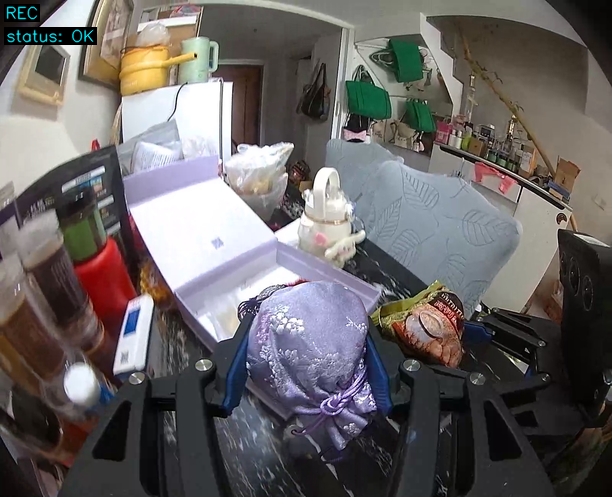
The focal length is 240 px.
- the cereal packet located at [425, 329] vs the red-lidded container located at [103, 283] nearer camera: The cereal packet.
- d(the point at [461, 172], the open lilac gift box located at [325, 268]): 153 cm.
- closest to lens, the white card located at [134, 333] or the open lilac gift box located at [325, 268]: The white card.
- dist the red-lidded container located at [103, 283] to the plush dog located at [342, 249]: 36 cm.
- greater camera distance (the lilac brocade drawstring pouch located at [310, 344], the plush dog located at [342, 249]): The plush dog.
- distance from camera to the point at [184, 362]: 27 cm.
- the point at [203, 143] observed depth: 67 cm.
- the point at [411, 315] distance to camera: 12 cm.
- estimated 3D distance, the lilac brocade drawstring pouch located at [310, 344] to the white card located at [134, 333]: 24 cm.
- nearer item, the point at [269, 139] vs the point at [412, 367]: The point at [412, 367].
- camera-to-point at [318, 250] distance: 40 cm.
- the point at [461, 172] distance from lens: 130 cm.
